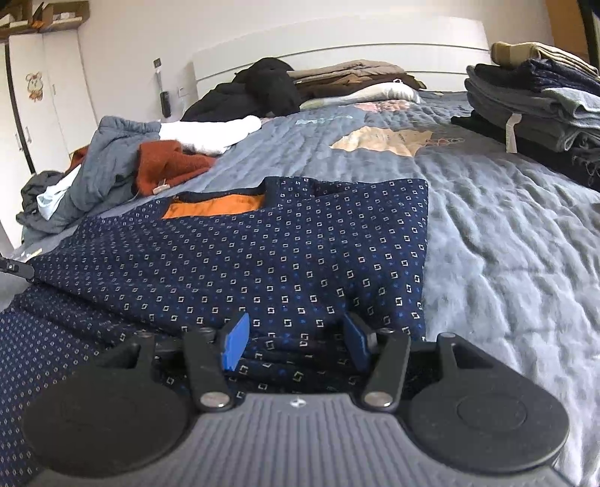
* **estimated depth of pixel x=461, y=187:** 11.0 inches
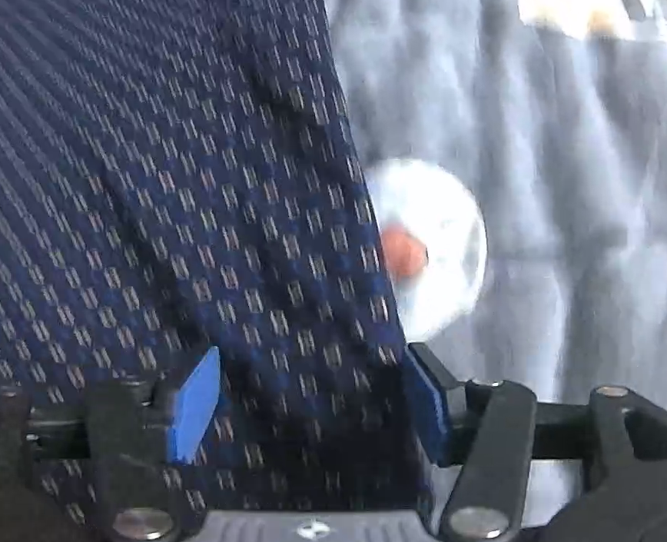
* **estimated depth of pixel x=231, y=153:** 8.4 inches
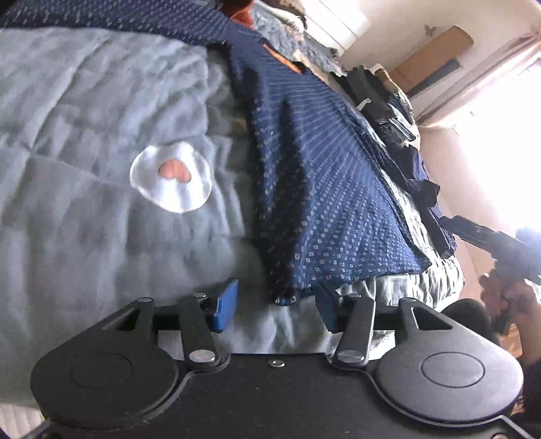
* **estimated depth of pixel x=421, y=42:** 64.3 inches
